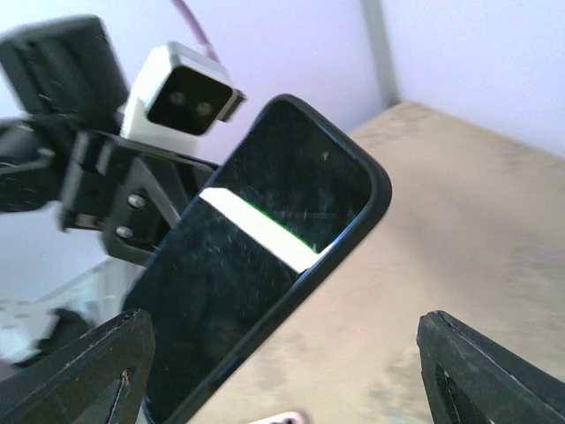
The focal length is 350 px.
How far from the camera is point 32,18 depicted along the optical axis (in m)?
0.528

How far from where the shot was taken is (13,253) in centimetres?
70.7

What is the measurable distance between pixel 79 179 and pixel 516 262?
48.1 cm

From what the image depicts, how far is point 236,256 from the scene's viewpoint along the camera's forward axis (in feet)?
0.463

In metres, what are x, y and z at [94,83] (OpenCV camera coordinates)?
(-0.131, -0.089, 0.240)

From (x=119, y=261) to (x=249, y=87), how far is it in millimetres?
476

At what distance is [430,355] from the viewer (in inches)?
3.48

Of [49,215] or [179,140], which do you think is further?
[49,215]

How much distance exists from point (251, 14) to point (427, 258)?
1.735 feet

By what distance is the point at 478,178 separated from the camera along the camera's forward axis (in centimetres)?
55.2

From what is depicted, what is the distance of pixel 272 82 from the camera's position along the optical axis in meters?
0.720

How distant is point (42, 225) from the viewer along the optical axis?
699 mm

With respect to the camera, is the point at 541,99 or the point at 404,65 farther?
the point at 404,65

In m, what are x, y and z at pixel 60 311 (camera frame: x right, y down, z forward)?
(-0.307, 0.139, 0.472)

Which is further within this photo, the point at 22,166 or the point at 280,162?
the point at 22,166

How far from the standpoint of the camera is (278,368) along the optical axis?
1.486 ft

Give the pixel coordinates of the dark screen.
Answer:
(257, 266)

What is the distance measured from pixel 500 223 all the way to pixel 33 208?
548 millimetres
